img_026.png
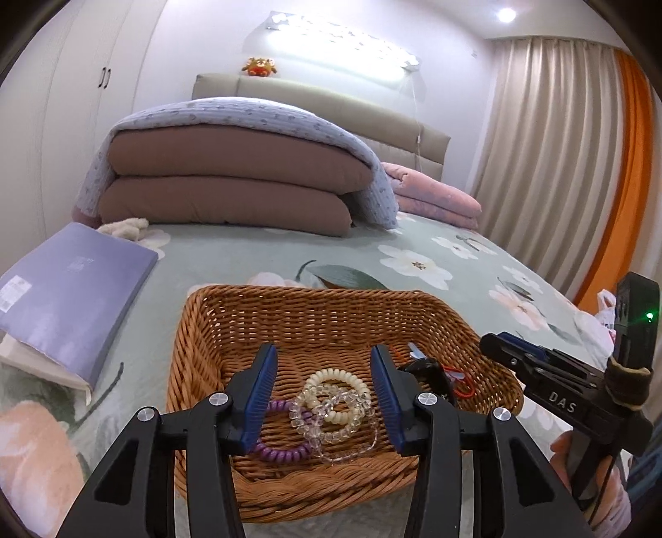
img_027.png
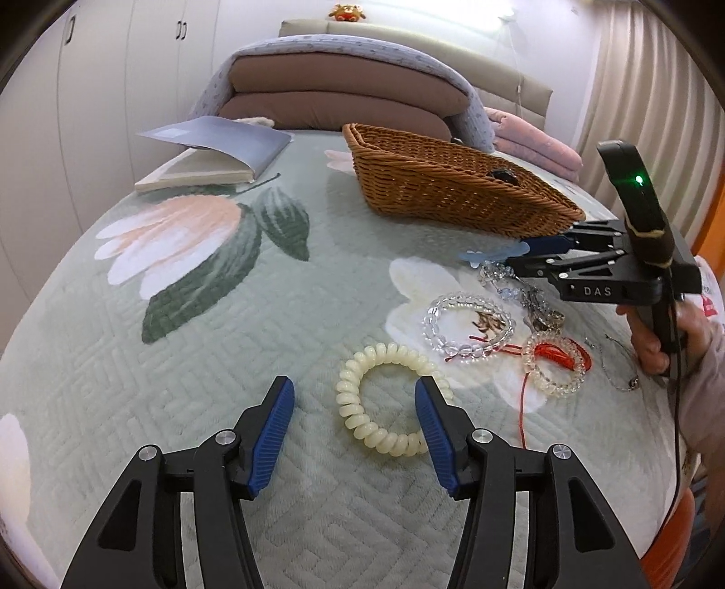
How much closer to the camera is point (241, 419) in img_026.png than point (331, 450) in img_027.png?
34 mm

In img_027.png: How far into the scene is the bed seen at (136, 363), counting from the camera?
112 mm

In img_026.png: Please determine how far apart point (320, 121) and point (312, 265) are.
340 mm

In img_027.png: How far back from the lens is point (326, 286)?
174 mm

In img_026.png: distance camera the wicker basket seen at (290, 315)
243 mm

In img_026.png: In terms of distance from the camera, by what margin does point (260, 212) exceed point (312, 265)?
76 mm

